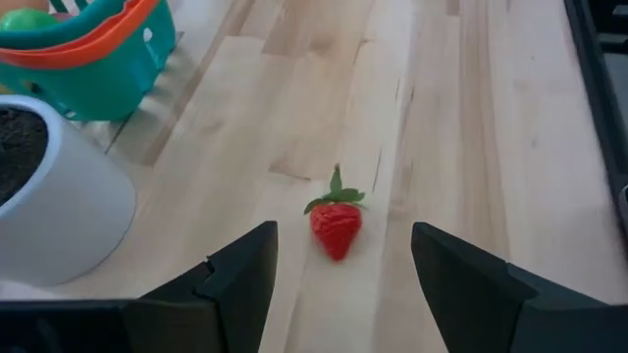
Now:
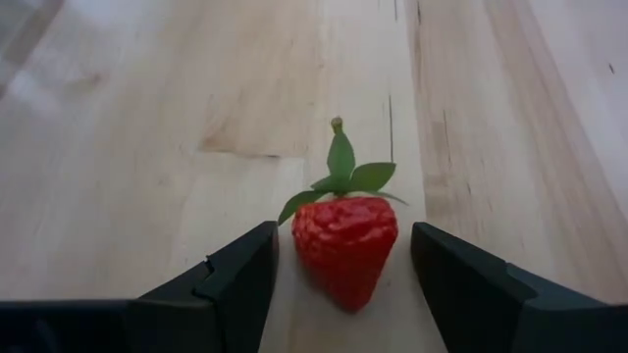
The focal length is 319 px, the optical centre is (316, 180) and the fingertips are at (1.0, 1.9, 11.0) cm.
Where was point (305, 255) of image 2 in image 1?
[313, 228]
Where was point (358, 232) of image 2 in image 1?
[337, 219]
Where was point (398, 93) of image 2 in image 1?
[387, 147]
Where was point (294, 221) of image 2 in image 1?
[311, 212]
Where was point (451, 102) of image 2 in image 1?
[419, 156]
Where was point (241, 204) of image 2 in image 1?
[287, 204]
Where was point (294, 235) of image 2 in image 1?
[310, 218]
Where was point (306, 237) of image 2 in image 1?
[314, 219]
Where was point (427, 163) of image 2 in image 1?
[394, 190]
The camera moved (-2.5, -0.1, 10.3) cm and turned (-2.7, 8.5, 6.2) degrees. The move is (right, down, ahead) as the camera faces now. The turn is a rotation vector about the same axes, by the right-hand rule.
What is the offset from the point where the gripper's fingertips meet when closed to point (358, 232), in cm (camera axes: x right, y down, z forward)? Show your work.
Same point in image 1: (337, 219)
Lens distortion: small
Corrected for the turn = (337, 219) rotated by (2.7, -8.5, -6.2) degrees = (293, 204)
Parallax in x = 293 - 358 = -65 px
Pixels from centre = 293 - 316 = -23 px
Depth = (focal length × move right - pixels from centre × move ahead) / parallax = (319 × (-2.5) - (-23) × 10.3) / (-65) = (-797.5 - (-236.9)) / (-65) = -560.6 / (-65) = 8.6 cm
Right of the camera = (x - centre x) × depth / focal length = (358 - 316) × 8.6 / 319 = 1.1 cm
Down from the camera = (y - centre y) × depth / focal length = (232 - 180) × 8.6 / 319 = 1.4 cm
Offset = (right, down, depth) - fingertips = (1.1, 1.4, 8.6) - (1.0, 1.9, 11.0) = (0.1, -0.5, -2.4) cm
Between the fingers? maybe
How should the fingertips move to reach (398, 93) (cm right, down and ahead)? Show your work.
Same point in image 1: (387, 147)
Lens distortion: small
Corrected for the turn = (387, 147) rotated by (2.7, -8.5, -6.2) degrees = (334, 128)
Parallax in x = 334 - 398 = -64 px
Pixels from centre = 334 - 316 = 18 px
Depth = (focal length × move right - pixels from centre × move ahead) / parallax = (319 × (-2.5) - 18 × 10.3) / (-64) = (-797.5 - 185.4) / (-64) = -982.9 / (-64) = 15.4 cm
Right of the camera = (x - centre x) × depth / focal length = (398 - 316) × 15.4 / 319 = 4.0 cm
Down from the camera = (y - centre y) × depth / focal length = (93 - 180) × 15.4 / 319 = -4.2 cm
Offset = (right, down, depth) - fingertips = (4.0, -4.2, 15.4) - (1.0, 1.9, 11.0) = (3.0, -6.1, 4.4) cm
Between the fingers? no
